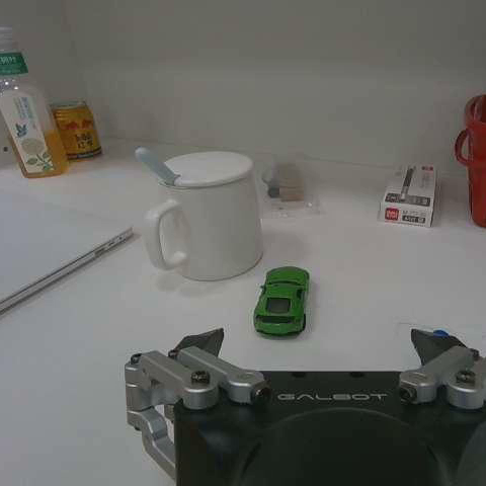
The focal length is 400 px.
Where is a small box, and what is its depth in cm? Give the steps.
Pixel: (409, 193)
Opposite edges: (385, 191), (435, 197)
Apparent size = √((435 - 385)² + (197 - 191)²) = 50 px
Physical size ≈ 5.7 cm
Depth = focal length × physical size / apparent size = 400 × 5.7 / 50 = 45.6 cm
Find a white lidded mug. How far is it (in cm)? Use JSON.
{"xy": [208, 216], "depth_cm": 33.0}
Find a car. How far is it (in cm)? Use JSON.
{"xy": [284, 299], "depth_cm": 30.0}
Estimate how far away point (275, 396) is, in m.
0.128
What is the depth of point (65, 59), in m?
0.725
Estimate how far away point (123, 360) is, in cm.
28.0
